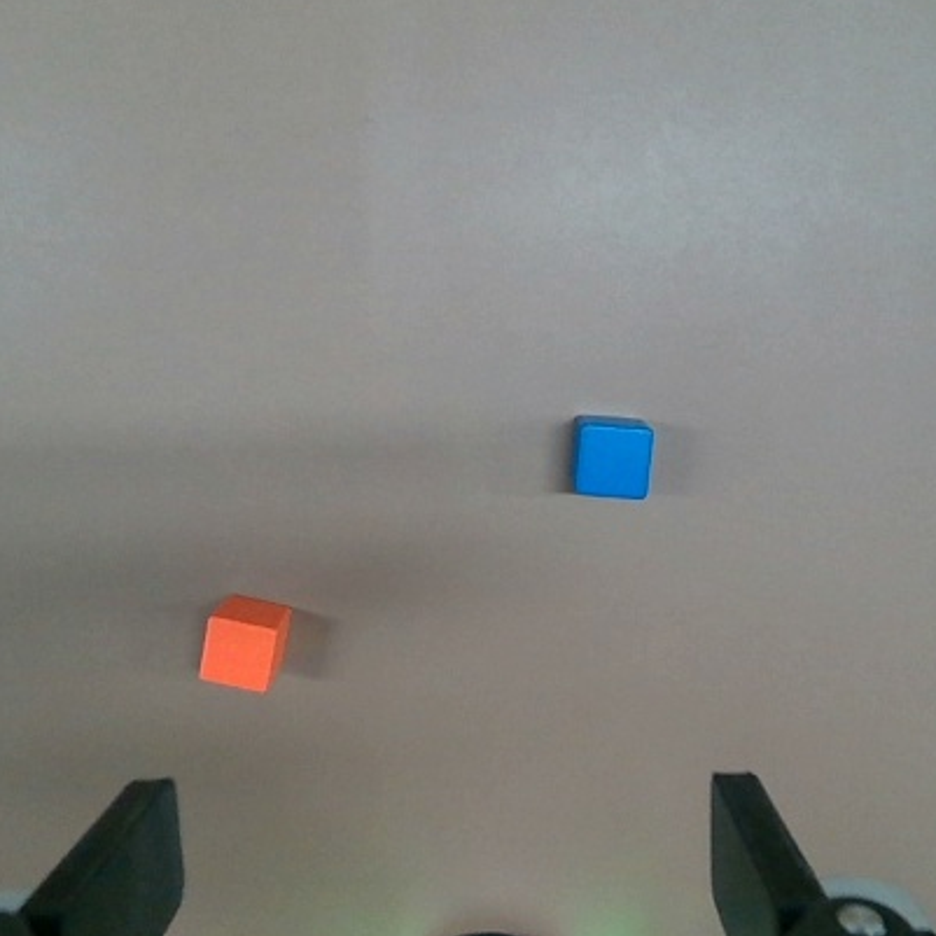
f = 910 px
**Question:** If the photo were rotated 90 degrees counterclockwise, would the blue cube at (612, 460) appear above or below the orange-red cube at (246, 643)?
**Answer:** above

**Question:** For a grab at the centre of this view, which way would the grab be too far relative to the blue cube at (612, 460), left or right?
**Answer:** left

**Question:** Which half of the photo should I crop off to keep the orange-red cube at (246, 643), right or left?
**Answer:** right

